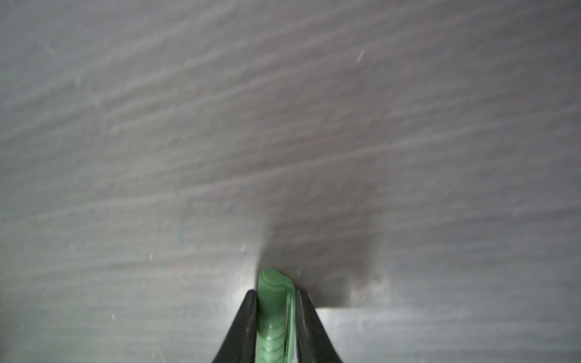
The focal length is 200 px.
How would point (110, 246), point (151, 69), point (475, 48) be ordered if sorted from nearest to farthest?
point (475, 48)
point (151, 69)
point (110, 246)

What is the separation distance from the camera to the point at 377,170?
77mm

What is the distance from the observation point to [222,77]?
81mm

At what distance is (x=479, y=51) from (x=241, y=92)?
8.0 cm

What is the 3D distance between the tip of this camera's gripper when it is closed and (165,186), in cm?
7.2

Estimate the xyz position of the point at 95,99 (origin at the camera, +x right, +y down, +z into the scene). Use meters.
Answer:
(-0.085, -0.037, 0.095)

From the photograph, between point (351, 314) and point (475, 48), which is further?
point (351, 314)

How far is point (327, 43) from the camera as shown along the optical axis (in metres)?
0.071

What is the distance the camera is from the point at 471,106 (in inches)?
2.65

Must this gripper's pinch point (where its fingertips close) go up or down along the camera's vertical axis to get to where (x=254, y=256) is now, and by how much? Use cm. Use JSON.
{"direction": "up", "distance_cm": 1.8}

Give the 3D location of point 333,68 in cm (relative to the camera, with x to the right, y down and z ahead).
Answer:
(2.0, -3.9, 7.3)

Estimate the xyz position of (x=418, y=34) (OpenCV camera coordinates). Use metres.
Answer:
(0.046, -0.045, 0.066)

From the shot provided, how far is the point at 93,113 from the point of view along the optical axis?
0.096 meters

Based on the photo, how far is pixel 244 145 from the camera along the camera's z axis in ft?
0.280

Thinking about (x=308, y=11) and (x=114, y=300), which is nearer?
(x=308, y=11)

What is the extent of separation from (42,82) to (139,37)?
2.31 inches

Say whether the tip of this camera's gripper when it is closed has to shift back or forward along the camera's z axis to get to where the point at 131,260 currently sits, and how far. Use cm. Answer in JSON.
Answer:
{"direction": "forward", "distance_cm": 1.8}

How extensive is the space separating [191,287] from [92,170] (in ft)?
0.250

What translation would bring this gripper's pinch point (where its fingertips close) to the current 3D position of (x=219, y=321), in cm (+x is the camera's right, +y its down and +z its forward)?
(-3.0, 1.8, 1.4)

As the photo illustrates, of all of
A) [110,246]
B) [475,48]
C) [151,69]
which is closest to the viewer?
[475,48]

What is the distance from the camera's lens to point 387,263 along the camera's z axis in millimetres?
84

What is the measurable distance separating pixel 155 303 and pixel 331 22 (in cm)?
15.2

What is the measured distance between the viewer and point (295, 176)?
0.275ft

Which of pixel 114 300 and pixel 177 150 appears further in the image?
pixel 114 300

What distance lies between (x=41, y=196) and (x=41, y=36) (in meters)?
0.078

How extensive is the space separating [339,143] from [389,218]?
3.4 cm

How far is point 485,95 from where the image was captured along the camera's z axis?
66 millimetres
